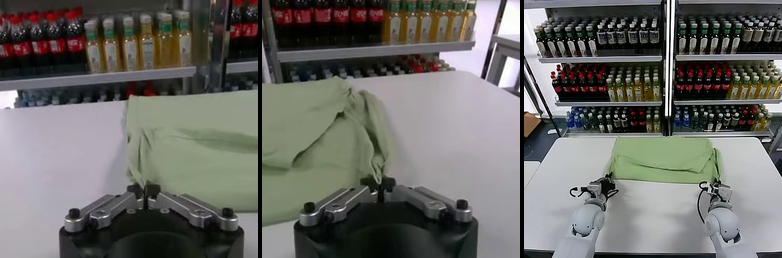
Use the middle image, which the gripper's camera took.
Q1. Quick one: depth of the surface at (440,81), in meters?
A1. That's 0.445 meters.

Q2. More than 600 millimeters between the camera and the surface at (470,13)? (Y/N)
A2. Y

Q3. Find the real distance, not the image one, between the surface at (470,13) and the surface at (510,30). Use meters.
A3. Around 1.109 meters, point to point.

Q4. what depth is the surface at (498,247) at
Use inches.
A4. Looks like 6.8 inches.

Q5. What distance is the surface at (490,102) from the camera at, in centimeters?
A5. 38.1 centimeters, roughly.

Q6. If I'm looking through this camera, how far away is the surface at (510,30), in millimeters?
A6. Somewhere near 1936 millimeters.

